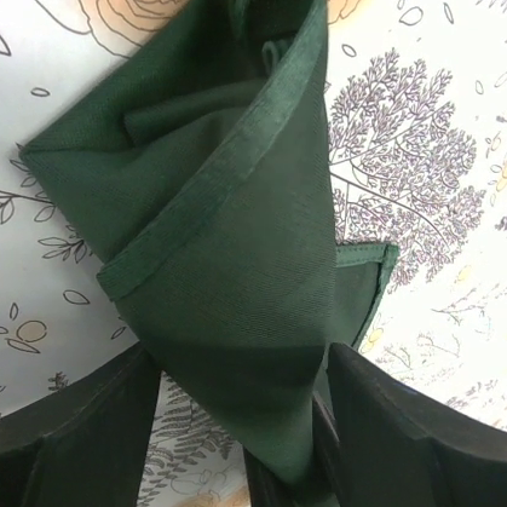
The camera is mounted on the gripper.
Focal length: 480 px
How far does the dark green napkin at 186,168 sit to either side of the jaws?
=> Left: 0.01m.
